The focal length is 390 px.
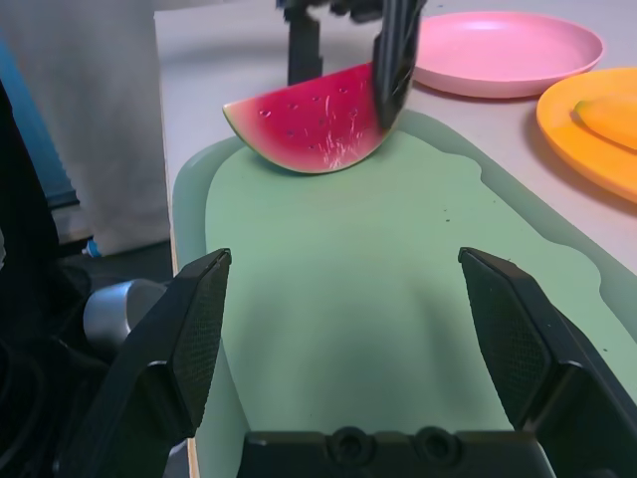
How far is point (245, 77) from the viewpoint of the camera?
0.422m

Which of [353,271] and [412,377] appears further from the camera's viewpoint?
[353,271]

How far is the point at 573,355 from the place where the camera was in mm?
77

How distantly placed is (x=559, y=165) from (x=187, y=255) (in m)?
0.254

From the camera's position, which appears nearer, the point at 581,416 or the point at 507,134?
the point at 581,416

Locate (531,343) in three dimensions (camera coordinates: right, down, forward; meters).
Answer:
(0.047, 0.023, 0.084)

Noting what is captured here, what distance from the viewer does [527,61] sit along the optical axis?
0.376 metres

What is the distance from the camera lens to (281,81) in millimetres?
411

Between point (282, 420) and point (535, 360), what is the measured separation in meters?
0.108

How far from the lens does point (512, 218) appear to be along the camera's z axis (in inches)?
9.13

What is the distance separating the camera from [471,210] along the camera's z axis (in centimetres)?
23.9

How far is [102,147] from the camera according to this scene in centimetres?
105.1

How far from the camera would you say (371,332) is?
184 mm

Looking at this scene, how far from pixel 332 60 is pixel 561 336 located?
0.425m

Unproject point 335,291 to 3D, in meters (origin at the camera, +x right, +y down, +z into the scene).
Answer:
(0.012, 0.027, 0.203)

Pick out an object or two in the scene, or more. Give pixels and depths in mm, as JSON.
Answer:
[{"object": "pink plate", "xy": [509, 50], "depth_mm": 399}]

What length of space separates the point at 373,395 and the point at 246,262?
10.1cm

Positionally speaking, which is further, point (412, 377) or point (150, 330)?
point (412, 377)
